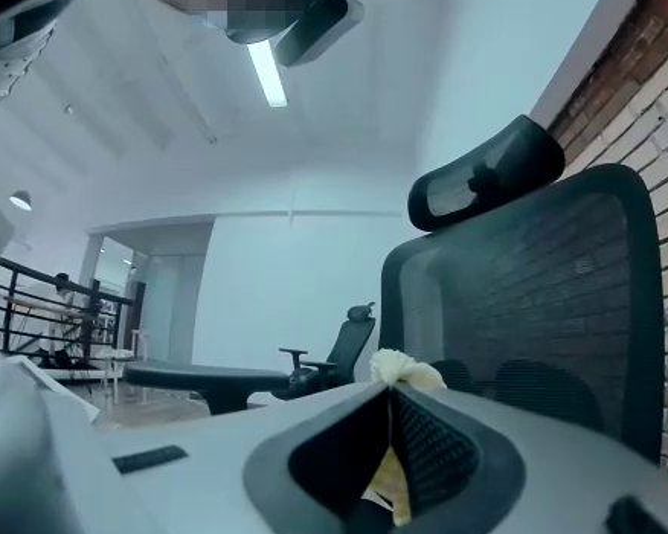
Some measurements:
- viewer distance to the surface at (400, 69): 176 cm.
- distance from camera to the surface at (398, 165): 266 cm.
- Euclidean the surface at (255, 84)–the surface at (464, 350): 331 cm.
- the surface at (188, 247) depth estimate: 380 cm.
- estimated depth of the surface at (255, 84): 238 cm.
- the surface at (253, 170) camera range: 296 cm.
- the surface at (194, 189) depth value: 305 cm.
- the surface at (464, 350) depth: 29 cm.
